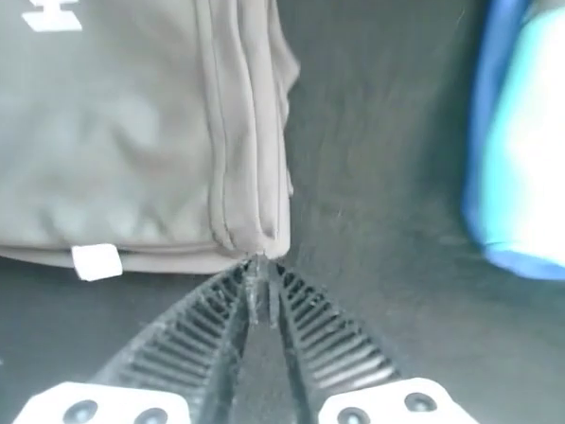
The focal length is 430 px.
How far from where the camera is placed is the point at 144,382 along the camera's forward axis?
3.02 inches

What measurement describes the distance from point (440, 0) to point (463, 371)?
0.559ft

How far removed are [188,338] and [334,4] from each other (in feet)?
0.564

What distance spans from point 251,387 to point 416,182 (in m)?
0.120

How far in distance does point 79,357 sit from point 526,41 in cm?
23.6

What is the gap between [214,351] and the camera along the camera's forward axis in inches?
3.36

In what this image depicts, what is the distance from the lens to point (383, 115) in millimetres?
199

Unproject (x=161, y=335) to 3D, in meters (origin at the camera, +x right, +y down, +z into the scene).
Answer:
(-0.024, 0.025, 0.087)

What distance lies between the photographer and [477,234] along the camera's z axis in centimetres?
19.6

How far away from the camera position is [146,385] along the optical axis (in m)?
0.076

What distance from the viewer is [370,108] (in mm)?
199

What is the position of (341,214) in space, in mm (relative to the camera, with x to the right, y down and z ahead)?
(27, 1, 198)

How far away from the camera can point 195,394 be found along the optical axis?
2.99 inches

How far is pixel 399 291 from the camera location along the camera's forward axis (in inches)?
7.76

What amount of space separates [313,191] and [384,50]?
0.074m

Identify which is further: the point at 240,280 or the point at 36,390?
the point at 36,390

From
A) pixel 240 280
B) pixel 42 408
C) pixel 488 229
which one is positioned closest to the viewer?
pixel 42 408

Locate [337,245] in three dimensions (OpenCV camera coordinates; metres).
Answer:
(0.025, 0.015, 0.198)

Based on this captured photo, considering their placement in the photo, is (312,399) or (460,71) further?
(460,71)

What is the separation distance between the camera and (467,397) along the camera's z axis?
0.642ft

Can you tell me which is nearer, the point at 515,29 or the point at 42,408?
the point at 42,408

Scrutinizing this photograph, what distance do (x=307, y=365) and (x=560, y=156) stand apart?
0.128 metres

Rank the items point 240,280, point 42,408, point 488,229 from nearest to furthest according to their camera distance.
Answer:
point 42,408, point 240,280, point 488,229
